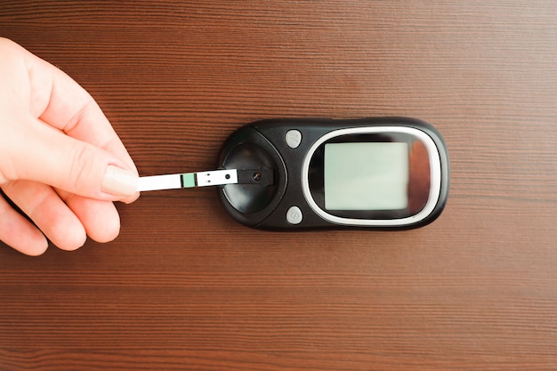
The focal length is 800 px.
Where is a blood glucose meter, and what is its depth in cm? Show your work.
Location: (335, 173)
Edges: (225, 174), (448, 173)
Span in the image = sqrt((448 - 225)**2 + (174 - 173)**2) = 223 px
True span ~ 9.5 cm
Distance from the camera = focal length * true span / span in the image = 800 * 9.5 / 223 = 34.1 cm
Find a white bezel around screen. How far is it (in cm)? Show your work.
Location: (378, 222)
Edges: (302, 181), (440, 173)
Span in the image = sqrt((440 - 302)**2 + (181 - 173)**2) = 138 px
True span ~ 5.9 cm
Distance from the camera = focal length * true span / span in the image = 800 * 5.9 / 138 = 34.2 cm
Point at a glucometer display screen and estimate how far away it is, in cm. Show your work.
Location: (370, 176)
Edges: (308, 177), (430, 174)
Span in the image = sqrt((430 - 308)**2 + (177 - 174)**2) = 122 px
True span ~ 5.2 cm
Distance from the camera = focal length * true span / span in the image = 800 * 5.2 / 122 = 34.1 cm
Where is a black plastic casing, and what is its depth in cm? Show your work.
Location: (289, 171)
Edges: (220, 187), (448, 157)
Span in the image = sqrt((448 - 220)**2 + (187 - 157)**2) = 230 px
True span ~ 9.8 cm
Distance from the camera = focal length * true span / span in the image = 800 * 9.8 / 230 = 34.1 cm
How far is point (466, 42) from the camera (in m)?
0.34
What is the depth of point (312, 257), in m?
0.35
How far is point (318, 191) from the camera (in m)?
0.34
